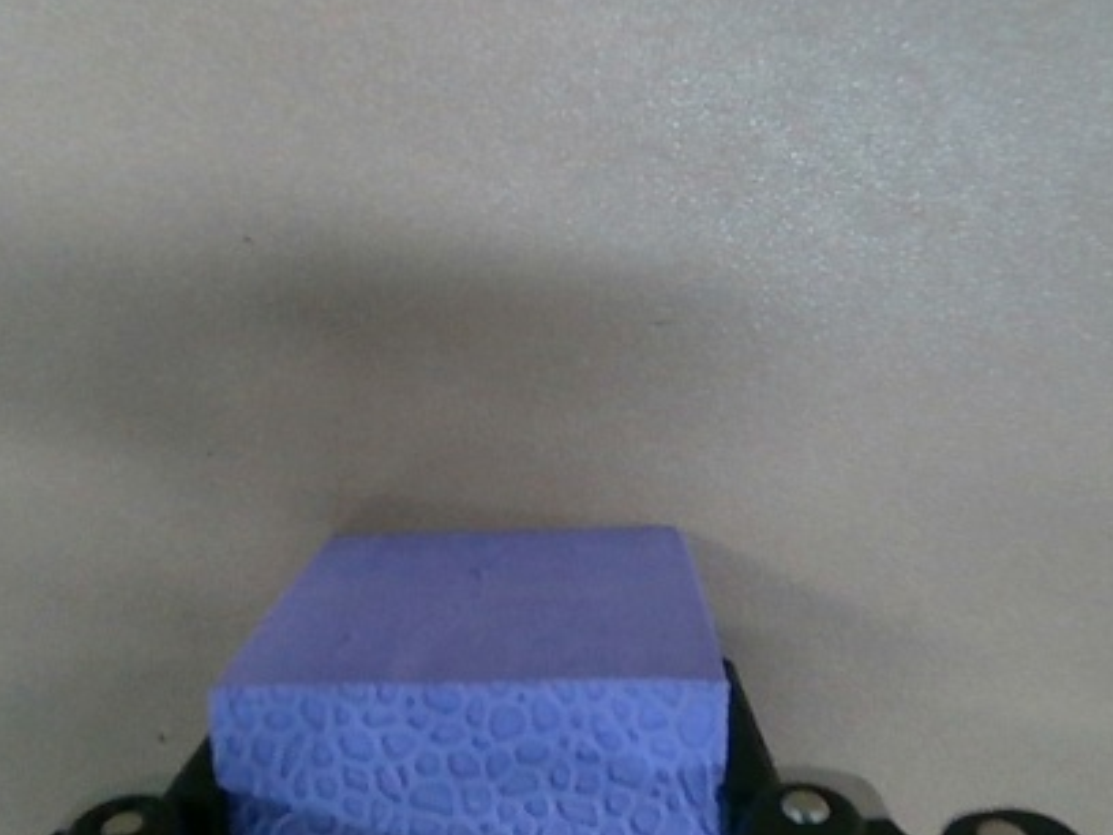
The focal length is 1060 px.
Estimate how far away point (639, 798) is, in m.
0.122
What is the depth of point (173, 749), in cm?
17.5
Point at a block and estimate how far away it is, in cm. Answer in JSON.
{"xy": [467, 729], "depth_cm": 12.2}
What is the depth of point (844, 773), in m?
0.173
